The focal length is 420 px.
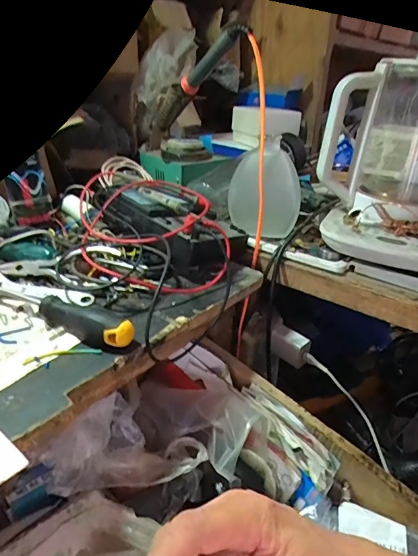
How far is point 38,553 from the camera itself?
34.1cm

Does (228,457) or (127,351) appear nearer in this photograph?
(127,351)

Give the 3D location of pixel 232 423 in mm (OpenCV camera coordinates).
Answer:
(24, 148, 423)

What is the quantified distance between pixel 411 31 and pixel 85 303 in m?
1.178

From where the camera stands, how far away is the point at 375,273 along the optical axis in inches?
18.63

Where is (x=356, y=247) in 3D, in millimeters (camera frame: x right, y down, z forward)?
(168, -35, 473)

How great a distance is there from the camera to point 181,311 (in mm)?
427

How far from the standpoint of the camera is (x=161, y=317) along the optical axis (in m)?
0.417

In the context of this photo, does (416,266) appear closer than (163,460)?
No

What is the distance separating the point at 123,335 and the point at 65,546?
182 millimetres

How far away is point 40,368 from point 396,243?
1.296ft

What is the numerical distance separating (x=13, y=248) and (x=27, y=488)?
252 mm

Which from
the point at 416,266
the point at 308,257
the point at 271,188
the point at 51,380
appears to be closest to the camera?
the point at 51,380

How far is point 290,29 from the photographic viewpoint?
876 mm

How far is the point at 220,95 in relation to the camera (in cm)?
90.4

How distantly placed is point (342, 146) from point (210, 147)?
22.5 centimetres

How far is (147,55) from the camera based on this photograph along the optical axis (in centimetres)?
68.6

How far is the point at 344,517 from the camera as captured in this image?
0.406 metres

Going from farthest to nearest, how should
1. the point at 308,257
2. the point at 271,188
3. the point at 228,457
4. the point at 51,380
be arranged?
the point at 271,188 > the point at 308,257 > the point at 228,457 > the point at 51,380

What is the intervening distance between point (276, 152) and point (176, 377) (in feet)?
1.020

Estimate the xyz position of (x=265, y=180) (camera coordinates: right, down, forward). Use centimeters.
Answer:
(7.6, -13.1, 55.6)

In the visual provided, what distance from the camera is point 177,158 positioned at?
2.036ft

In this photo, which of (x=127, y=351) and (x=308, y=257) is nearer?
(x=127, y=351)
